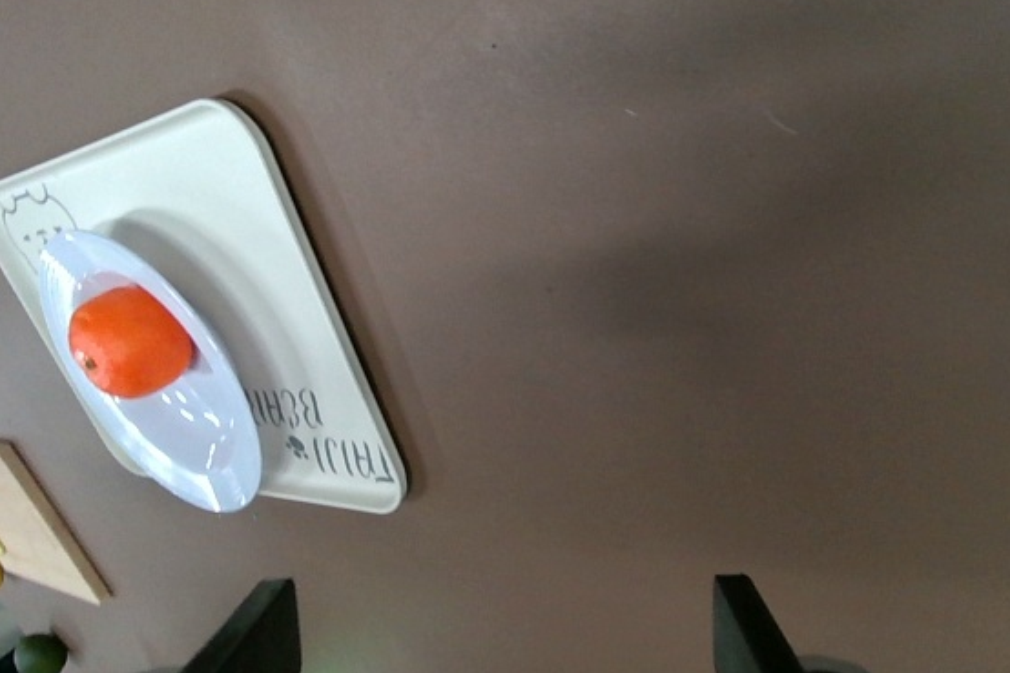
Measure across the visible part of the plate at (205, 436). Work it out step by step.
True size ~ 24.0 cm
Opposite edges: (60, 233), (237, 509)
Size in the image = sqrt((237 - 60)**2 + (509 - 233)**2) = 328 px
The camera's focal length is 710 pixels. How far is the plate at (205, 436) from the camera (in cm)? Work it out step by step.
Distance = focal length * true size / size in the image = 710 * 24.0 / 328 = 52.0 cm
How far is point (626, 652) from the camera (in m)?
0.417
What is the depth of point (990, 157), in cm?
21.5
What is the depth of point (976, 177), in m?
0.219
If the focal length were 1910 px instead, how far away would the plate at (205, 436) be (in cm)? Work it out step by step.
Distance = focal length * true size / size in the image = 1910 * 24.0 / 328 = 139.8 cm
